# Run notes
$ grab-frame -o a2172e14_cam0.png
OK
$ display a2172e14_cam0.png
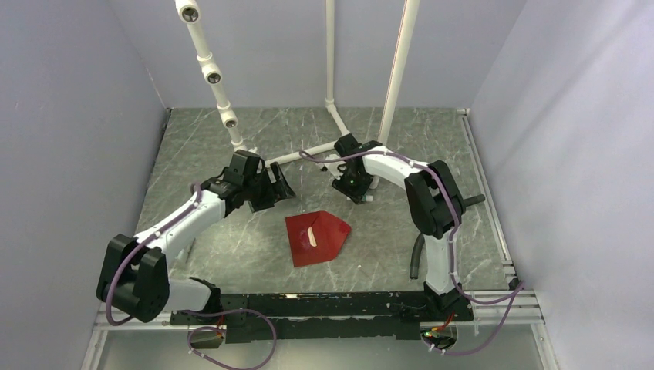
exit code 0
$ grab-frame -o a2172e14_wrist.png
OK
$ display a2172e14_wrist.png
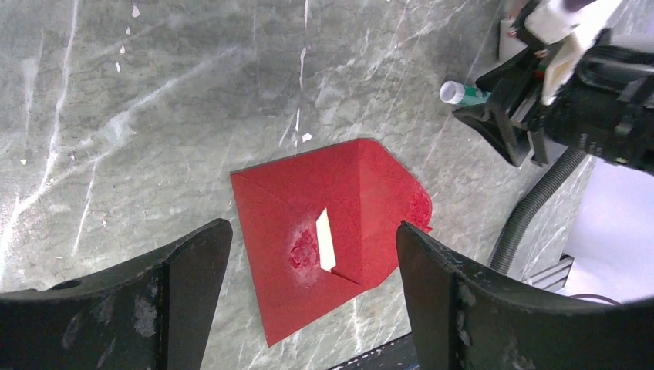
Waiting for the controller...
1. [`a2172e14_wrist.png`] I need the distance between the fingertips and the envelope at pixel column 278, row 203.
Roughly 110 mm.
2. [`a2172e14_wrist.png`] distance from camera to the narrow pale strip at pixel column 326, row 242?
Depth: 292 mm.
